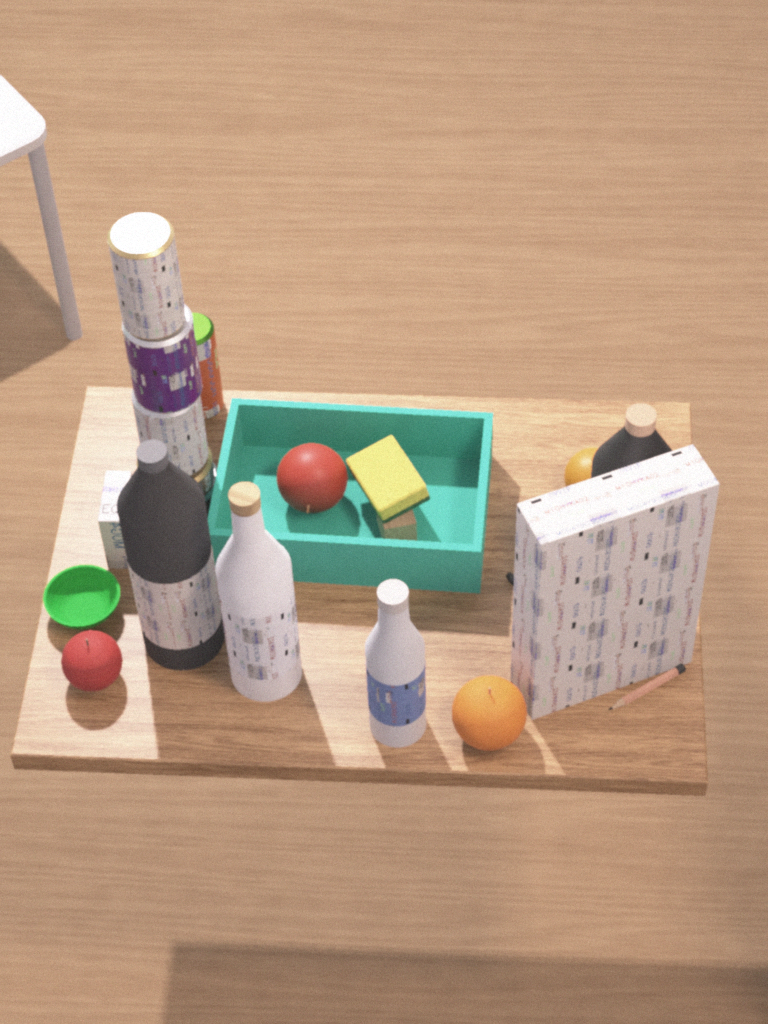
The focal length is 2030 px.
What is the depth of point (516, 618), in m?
2.059
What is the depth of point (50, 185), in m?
3.235
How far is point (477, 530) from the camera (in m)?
2.195
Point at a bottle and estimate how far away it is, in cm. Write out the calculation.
Location: (258, 603)
Edge pixels: (219, 597), (293, 586)
Apparent span = √((293 − 219)² + (597 − 586)²) = 75 px
True span ≈ 7.5 cm
Depth = focal length × true span ÷ apparent span = 2030 × 7.5 ÷ 75 = 203.0 cm
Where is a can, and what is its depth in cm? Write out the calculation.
Location: (165, 369)
Edge pixels: (129, 368), (197, 355)
Apparent span = √((197 − 129)² + (368 − 355)²) = 69 px
True span ≈ 7.2 cm
Depth = focal length × true span ÷ apparent span = 2030 × 7.2 ÷ 69 = 211.8 cm
